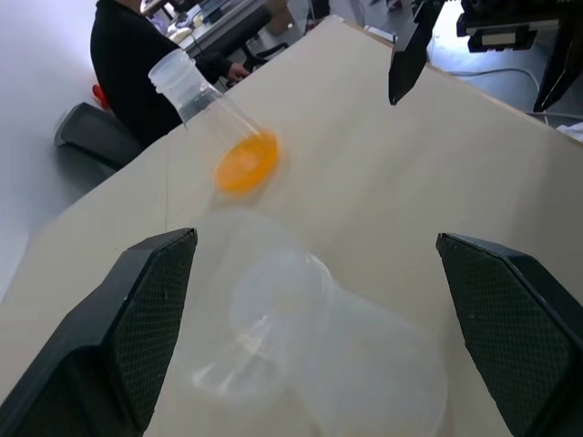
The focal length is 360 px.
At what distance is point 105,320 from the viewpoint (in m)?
0.059

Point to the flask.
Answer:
(196, 96)

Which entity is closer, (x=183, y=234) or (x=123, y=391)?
(x=123, y=391)

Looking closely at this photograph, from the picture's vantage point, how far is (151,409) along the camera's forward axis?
7.0 cm

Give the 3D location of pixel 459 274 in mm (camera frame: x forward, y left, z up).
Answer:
(92, -43, -14)

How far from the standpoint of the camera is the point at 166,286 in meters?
0.076

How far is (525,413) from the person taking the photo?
2.58 inches

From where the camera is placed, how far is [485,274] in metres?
0.079

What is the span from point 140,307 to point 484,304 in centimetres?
7.2

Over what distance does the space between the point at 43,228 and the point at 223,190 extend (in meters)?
0.565

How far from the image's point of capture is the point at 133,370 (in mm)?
62

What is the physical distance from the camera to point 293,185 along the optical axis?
0.442 m

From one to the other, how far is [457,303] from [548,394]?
3.3cm

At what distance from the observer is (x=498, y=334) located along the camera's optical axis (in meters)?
0.074

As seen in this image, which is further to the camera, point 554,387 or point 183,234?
point 183,234

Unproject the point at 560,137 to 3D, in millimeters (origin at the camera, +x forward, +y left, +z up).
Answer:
(289, -218, 67)
